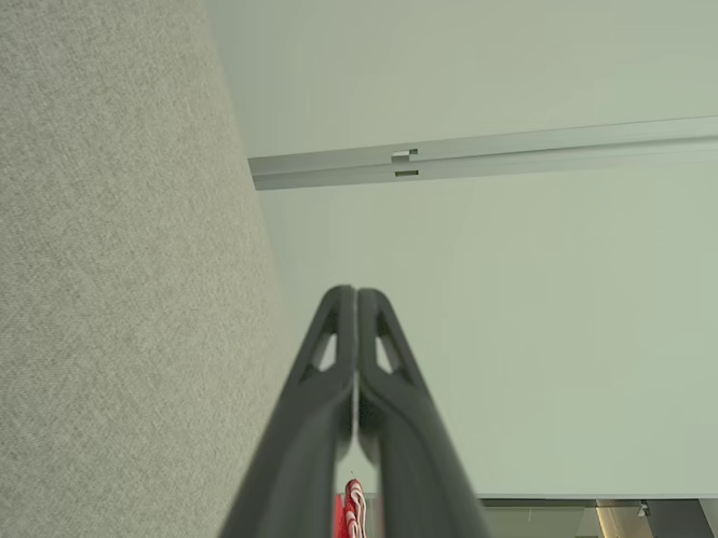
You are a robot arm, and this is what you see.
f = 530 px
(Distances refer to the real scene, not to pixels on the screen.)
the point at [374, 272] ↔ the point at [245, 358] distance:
56 cm
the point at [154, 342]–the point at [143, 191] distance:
7 cm
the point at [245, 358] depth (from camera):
36 cm
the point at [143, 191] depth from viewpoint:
24 cm
